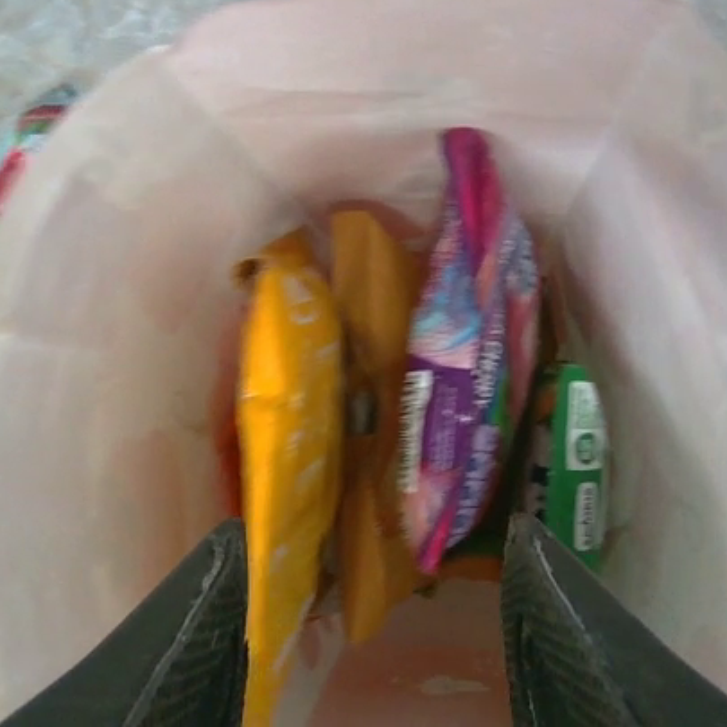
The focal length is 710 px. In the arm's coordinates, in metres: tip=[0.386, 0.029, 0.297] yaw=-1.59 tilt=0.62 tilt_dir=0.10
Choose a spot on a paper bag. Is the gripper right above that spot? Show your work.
Paper bag: pixel (717, 368)
Spot straight below the gripper: (410, 476)
Offset right in the image ≈ 0.088 m
Offset up in the image ≈ 0.030 m
Image right, in the arm's axes = (cos(yaw), sin(yaw)) = (cos(-1.59), sin(-1.59)) = (-0.019, -1.000)
Image up, in the arm's axes = (-sin(yaw), cos(yaw)) = (1.000, -0.019)
Move = offset right × image right + offset up × image up = 0.088 × (-0.019, -1.000) + 0.030 × (1.000, -0.019) = (0.028, -0.089) m
New position = tip + move = (0.386, 0.029) + (0.028, -0.089) = (0.414, -0.060) m
Distance to move = √(0.028² + (-0.089)²) = 0.093 m
Lined up (within 0.02 m)? 0.093 ≥ 0.02, so no
